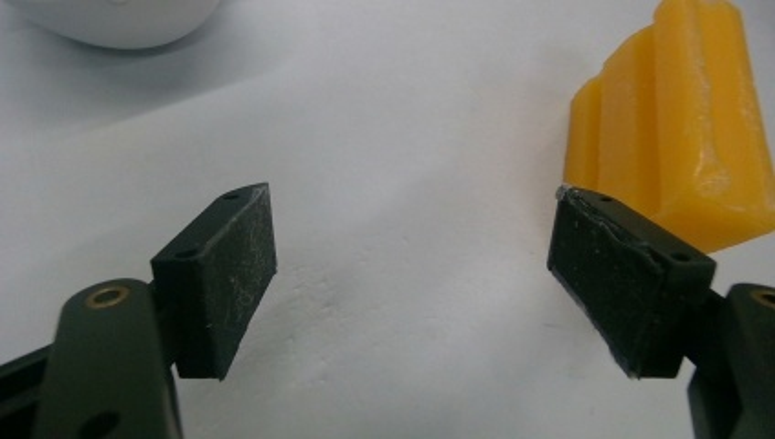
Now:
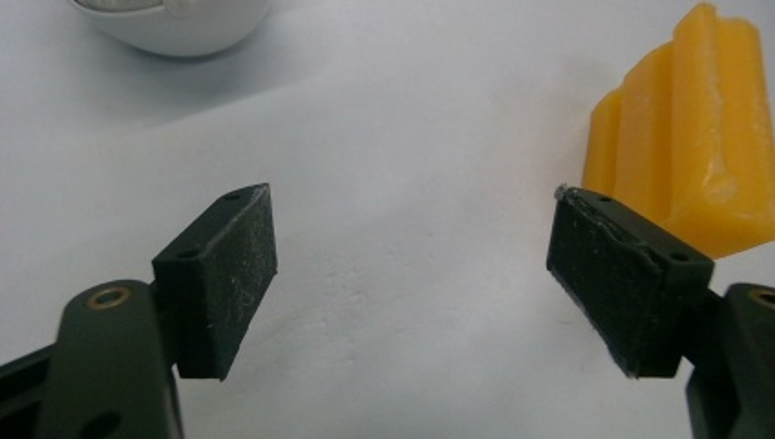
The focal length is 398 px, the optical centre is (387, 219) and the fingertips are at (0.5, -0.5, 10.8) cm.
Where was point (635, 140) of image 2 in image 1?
[618, 129]
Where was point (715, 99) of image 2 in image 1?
[702, 84]
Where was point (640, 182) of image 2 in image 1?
[626, 174]
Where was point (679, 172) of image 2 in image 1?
[667, 163]
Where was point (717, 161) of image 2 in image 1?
[707, 151]
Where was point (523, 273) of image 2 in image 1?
[506, 275]
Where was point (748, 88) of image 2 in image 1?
[734, 72]
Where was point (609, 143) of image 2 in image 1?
[591, 134]
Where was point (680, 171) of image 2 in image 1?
[669, 161]
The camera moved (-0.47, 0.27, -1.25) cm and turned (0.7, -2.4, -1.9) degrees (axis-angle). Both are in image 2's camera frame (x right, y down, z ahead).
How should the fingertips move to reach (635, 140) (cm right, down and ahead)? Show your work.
Same point in image 1: (618, 129)
Lens distortion: small
Corrected for the turn = (618, 129) rotated by (-0.7, 2.4, 1.9) degrees = (643, 140)
Disparity in x = 643 - 635 = 8 px, too small to triangulate
Estimated depth ~ 17.0 cm
Right of the camera = (x - centre x) * depth / focal length = (635 - 387) * 17.0 / 398 = 10.6 cm
Down from the camera = (y - centre y) * depth / focal length = (140 - 219) * 17.0 / 398 = -3.4 cm
Offset = (right, down, depth) - fingertips = (10.6, -3.4, 17.0) - (0.5, -0.5, 10.8) = (10.1, -2.9, 6.2) cm
Is that point where the fingertips would close? no
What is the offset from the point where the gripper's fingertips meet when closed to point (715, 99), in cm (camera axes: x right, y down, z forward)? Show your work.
Same point in image 1: (702, 84)
Lens distortion: small
Corrected for the turn = (702, 84) rotated by (-0.7, 2.4, 1.9) degrees = (733, 96)
Disparity in x = 733 - 715 = 18 px
Pixels from centre = 733 - 387 = 346 px
Depth = (focal length * move right - pixels from centre * move ahead) / disparity = (398 * (-0.47) - 346 * (-1.25)) / 18 = (-187.06 - (-432.5)) / 18 = 245.44 / 18 = 13.6 cm
Right of the camera = (x - centre x) * depth / focal length = (715 - 387) * 13.6 / 398 = 11.2 cm
Down from the camera = (y - centre y) * depth / focal length = (99 - 219) * 13.6 / 398 = -4.1 cm
Offset = (right, down, depth) - fingertips = (11.2, -4.1, 13.6) - (0.5, -0.5, 10.8) = (10.7, -3.6, 2.8) cm
Is that point where the fingertips would close? no
